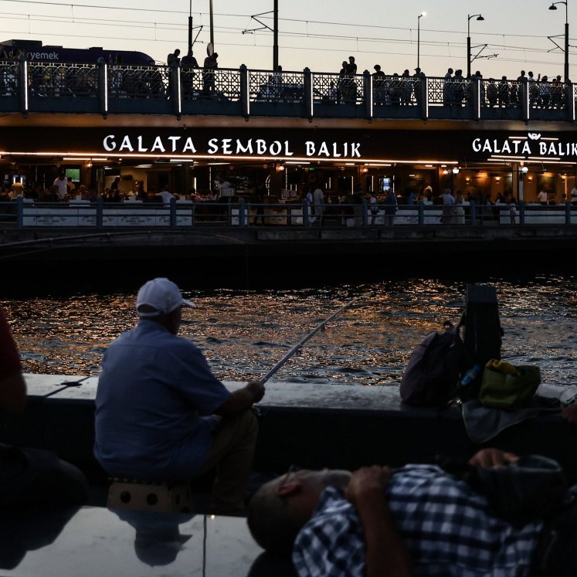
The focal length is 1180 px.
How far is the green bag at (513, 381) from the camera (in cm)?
517.6
